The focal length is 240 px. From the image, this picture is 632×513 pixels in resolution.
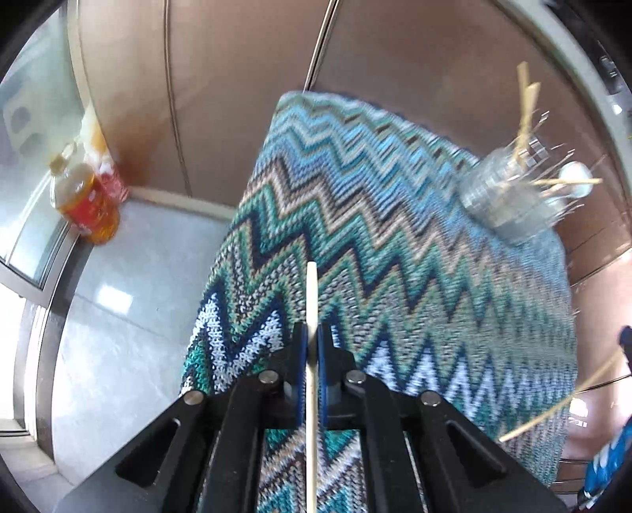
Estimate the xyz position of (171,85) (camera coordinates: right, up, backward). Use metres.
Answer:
(-0.263, 0.336, -0.297)

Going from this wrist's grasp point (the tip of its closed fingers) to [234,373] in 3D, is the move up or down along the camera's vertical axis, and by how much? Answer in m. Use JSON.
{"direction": "down", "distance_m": 0.034}

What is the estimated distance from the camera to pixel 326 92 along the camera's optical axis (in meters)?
0.310

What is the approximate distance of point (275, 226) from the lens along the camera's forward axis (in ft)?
0.585

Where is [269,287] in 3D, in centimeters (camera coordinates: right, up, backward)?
(-3.0, -1.5, -16.5)

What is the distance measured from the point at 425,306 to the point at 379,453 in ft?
0.545

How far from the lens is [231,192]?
57.3 centimetres

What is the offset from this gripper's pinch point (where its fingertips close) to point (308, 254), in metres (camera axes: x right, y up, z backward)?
(-0.003, 0.043, -0.052)

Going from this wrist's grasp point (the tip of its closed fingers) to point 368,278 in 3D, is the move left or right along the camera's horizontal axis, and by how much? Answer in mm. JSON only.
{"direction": "right", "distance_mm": 44}

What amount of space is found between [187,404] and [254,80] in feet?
1.379

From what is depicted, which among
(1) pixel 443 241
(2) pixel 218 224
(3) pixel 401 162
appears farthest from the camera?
(2) pixel 218 224

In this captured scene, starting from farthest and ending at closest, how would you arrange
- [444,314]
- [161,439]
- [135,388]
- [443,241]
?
[135,388] → [443,241] → [444,314] → [161,439]

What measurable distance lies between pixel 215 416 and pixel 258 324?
90mm

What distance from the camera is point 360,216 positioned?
209 millimetres

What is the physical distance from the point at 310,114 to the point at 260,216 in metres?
0.167

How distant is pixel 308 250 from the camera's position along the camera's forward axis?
183 millimetres

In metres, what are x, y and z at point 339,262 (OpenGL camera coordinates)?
(0.021, 0.002, -0.186)

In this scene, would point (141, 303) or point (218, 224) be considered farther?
point (218, 224)

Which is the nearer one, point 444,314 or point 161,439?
point 161,439

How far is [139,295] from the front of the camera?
558 millimetres

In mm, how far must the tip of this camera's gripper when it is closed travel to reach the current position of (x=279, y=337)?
35

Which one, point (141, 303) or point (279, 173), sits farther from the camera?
point (141, 303)

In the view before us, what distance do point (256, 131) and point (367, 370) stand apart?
1.413 feet

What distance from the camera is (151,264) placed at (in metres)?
0.598

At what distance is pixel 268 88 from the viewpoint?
0.313 m

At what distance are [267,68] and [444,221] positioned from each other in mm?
337

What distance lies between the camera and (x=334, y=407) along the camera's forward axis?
2.74 inches
